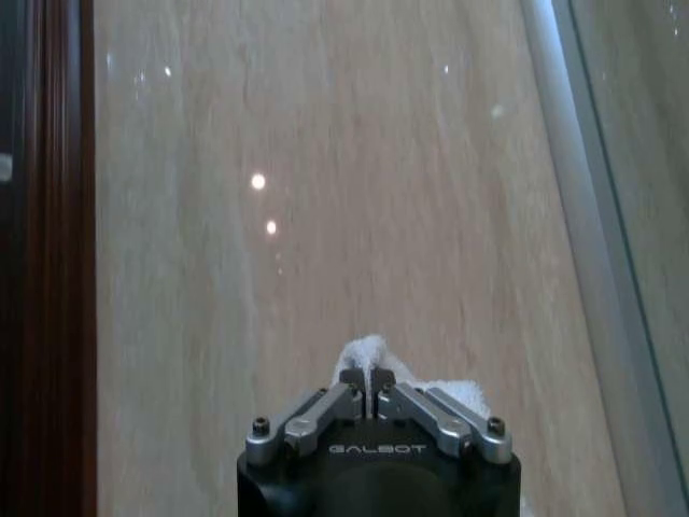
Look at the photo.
* **point column 188, row 195 depth value (centimeters):** 31
* **range point column 310, row 353 to point column 191, row 245 (centimeters):** 13
* **point column 145, row 425 z-depth (centimeters):** 28
* **estimated 3D distance, point column 192, row 242 to point column 124, row 296 (centimeters):** 6
* **depth reading for point column 192, row 242 (centimeters):** 31
* **distance from camera to point column 124, row 296 (centimeters):** 29
* **depth at point column 310, row 353 (centimeters):** 30
* **depth at point column 135, row 455 (centimeters):** 28
